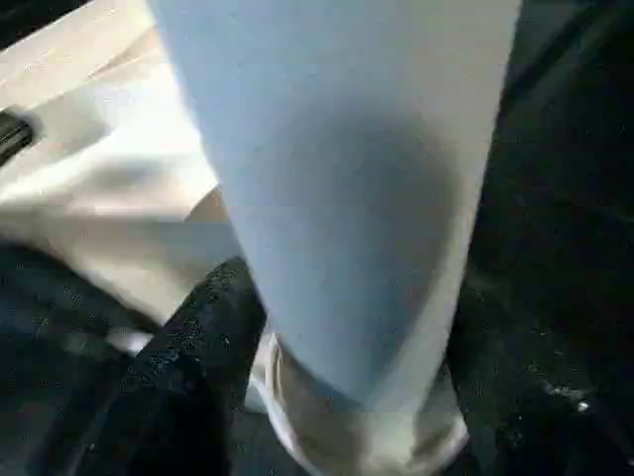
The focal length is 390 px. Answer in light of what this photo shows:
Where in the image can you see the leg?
[347,198]

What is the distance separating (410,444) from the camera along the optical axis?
9.5 centimetres

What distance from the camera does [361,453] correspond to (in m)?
0.09
